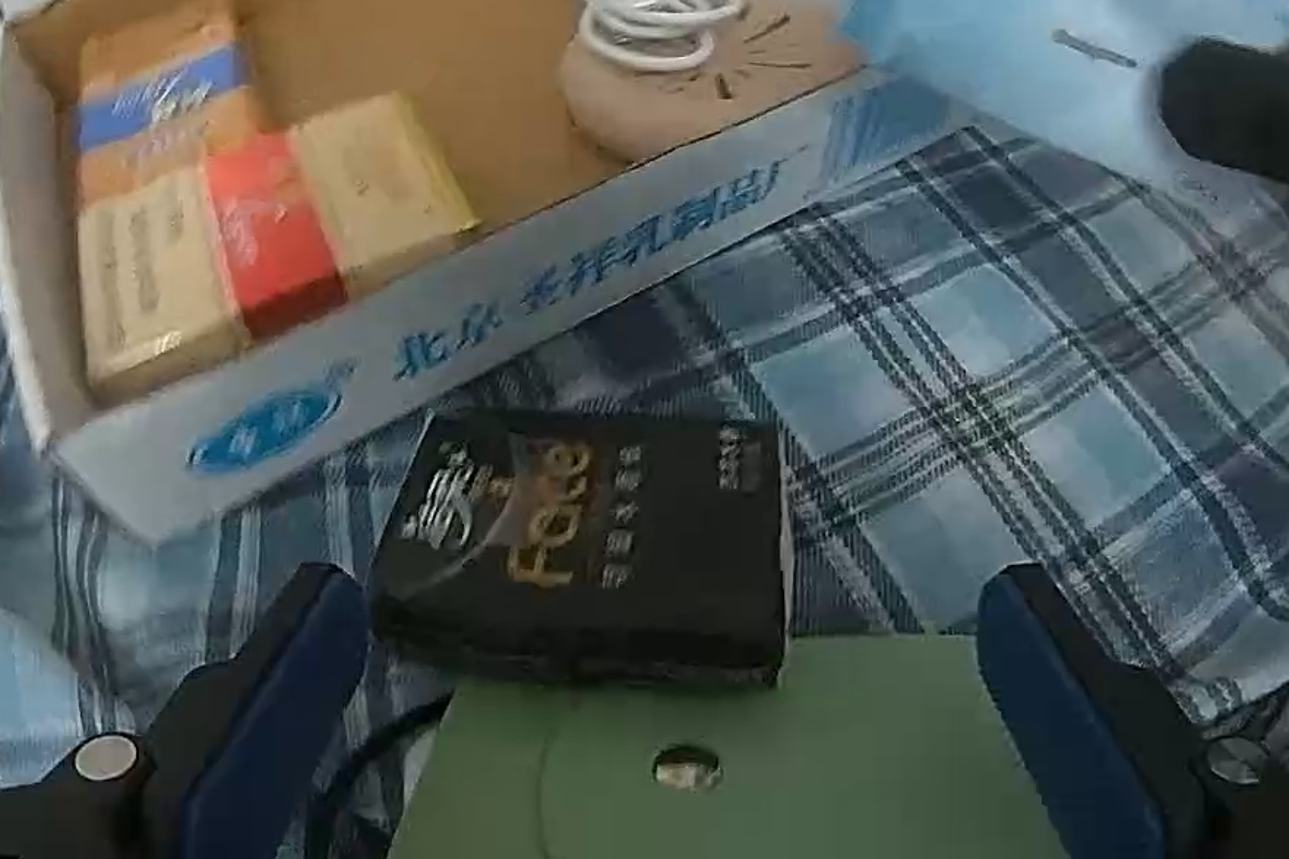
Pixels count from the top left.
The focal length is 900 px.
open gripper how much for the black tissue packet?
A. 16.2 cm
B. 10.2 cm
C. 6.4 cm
C. 6.4 cm
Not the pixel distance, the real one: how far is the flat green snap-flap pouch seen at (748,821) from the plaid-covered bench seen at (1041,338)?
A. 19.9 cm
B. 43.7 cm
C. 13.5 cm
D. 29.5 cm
C. 13.5 cm
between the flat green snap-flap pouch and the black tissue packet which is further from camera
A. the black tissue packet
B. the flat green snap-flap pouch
A. the black tissue packet
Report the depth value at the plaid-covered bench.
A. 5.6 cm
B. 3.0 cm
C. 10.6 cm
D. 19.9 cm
D. 19.9 cm
